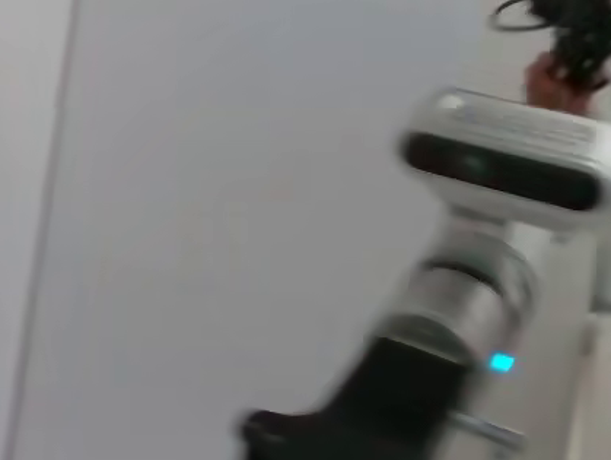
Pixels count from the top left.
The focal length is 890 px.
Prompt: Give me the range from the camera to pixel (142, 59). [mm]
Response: The camera is 867 mm from pixel (142, 59).

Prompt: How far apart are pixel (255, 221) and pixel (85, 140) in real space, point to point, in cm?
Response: ~18.7 cm

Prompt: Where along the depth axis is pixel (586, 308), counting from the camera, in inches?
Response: I'd estimate 73.4 in.

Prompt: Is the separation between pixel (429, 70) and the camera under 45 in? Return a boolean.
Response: true

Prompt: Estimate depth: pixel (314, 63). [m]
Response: It's about 0.856 m away.

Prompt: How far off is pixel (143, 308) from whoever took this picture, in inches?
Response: 34.4 in from the camera.

